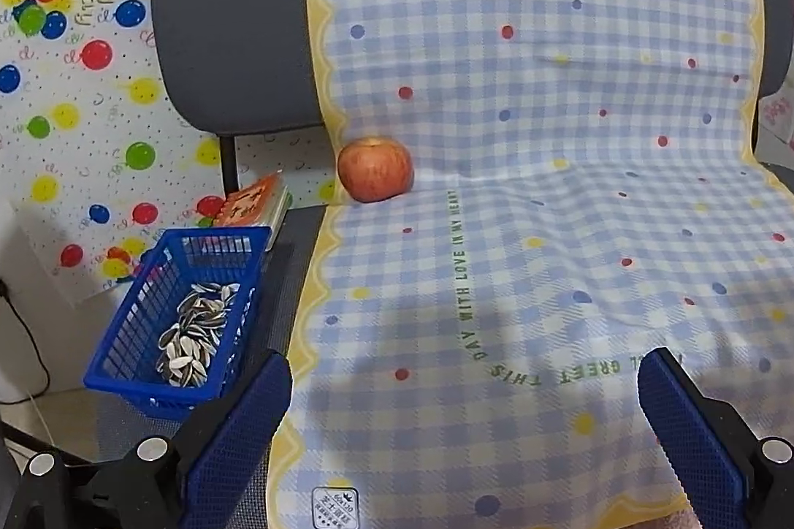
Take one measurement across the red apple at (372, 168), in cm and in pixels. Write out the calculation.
Actual span ~ 8.1 cm
Endpoints: (339, 176), (411, 161)
Span in pixels = sqrt((411 - 339)**2 + (176 - 161)**2) = 74 px
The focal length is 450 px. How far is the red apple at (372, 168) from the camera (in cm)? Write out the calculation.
Distance = focal length * actual span / span in pixels = 450 * 8.1 / 74 = 49.3 cm
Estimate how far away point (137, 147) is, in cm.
52.0
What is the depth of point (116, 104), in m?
0.472
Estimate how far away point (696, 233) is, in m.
0.417
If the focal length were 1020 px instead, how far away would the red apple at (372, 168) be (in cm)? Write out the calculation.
Distance = focal length * actual span / span in pixels = 1020 * 8.1 / 74 = 111.6 cm
